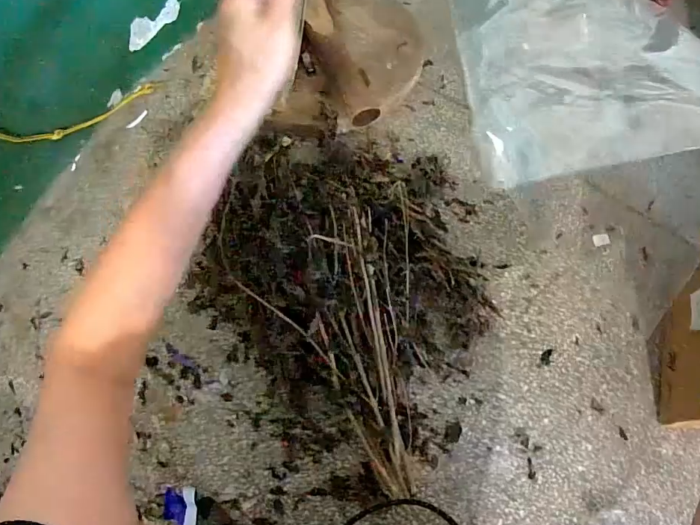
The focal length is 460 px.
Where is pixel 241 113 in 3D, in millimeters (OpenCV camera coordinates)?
(-72, -94, 278)

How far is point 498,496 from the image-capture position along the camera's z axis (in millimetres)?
557

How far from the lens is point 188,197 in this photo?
0.920ft

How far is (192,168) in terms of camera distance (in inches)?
10.86

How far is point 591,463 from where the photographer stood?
1.848 feet

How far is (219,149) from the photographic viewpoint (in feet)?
0.923

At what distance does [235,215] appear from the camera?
1.946 feet

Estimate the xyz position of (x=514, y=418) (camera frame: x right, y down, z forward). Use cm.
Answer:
(22.8, 22.3, 59.8)

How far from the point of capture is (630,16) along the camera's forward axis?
328 millimetres

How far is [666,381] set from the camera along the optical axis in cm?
58.3

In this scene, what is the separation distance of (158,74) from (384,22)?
0.451m

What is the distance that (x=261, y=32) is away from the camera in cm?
26.6

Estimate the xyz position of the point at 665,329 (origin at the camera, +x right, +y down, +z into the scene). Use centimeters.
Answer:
(49.7, 10.5, 60.1)
